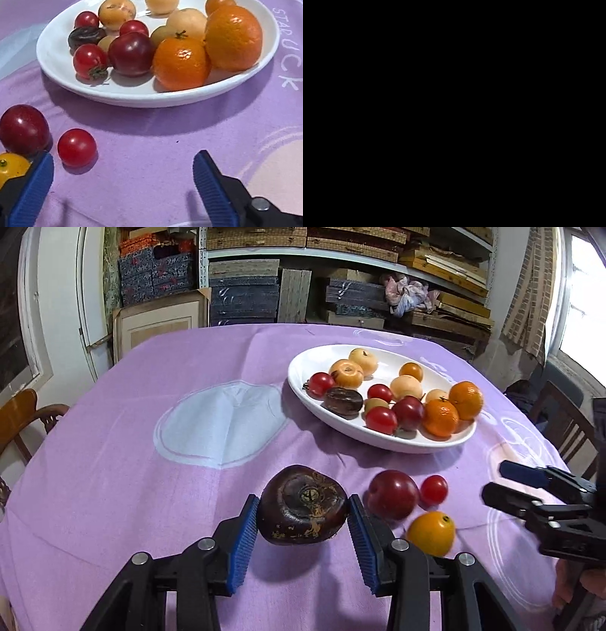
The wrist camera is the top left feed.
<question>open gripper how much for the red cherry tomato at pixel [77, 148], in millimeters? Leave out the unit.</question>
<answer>28</answer>
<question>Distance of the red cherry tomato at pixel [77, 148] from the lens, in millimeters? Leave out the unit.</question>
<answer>158</answer>
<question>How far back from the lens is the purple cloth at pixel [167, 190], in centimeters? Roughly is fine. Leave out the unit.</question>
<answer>15</answer>
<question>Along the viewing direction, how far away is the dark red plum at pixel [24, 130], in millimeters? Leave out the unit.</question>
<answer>168</answer>
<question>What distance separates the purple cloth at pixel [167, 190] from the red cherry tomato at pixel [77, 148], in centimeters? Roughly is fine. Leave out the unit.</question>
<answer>6</answer>
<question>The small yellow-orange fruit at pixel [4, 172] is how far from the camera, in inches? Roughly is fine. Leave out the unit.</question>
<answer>5</answer>
